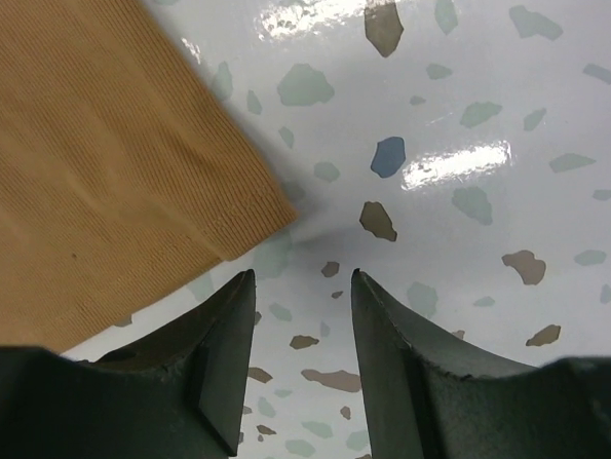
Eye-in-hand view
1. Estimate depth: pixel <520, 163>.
Maybe 14.7 cm.
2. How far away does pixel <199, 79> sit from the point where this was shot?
14.7 cm or so.
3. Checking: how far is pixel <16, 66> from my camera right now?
It's about 14.9 cm away.
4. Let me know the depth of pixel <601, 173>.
Somewhere near 14.6 cm.
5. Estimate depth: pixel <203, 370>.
I'd estimate 7.4 cm.
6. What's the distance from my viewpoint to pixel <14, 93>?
15.3 cm or so.
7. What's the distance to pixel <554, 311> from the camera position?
The camera is 16.8 cm from pixel <554, 311>.
